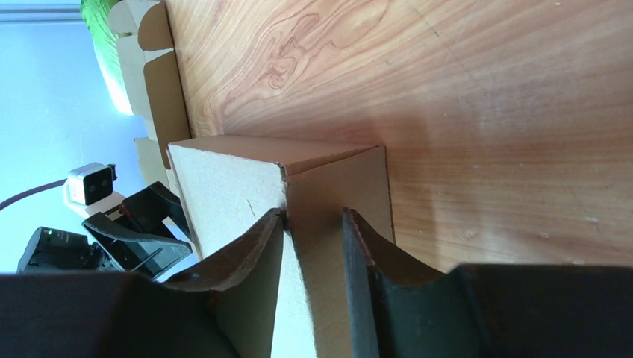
What is the remaining forward travel for the fingers to reach the cardboard at (245, 175)? Say it as you would aloud.
One inch.
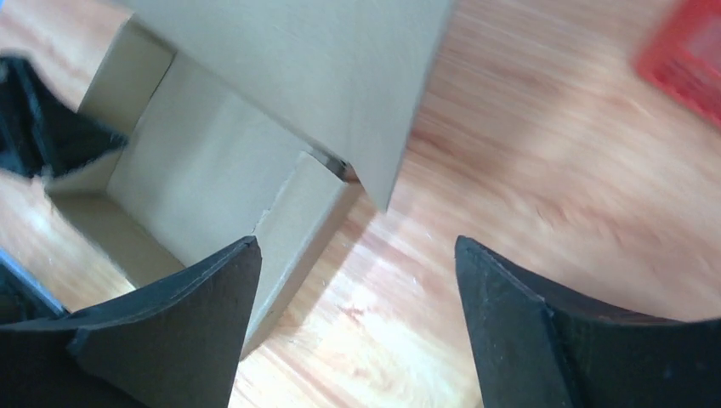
What is the remaining forward travel for the fingers to reach the box at (224, 114)? Say it as you would aloud.
Nine inches.
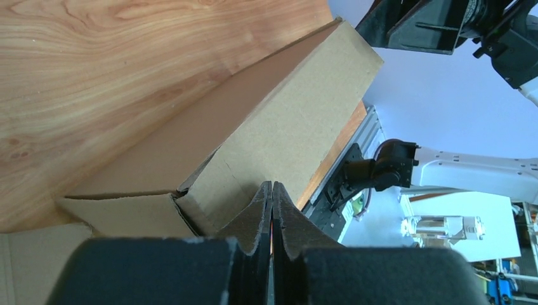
What is the remaining forward travel for the fingers to reach the box at (252, 136)? Say it as you would aloud.
One inch.
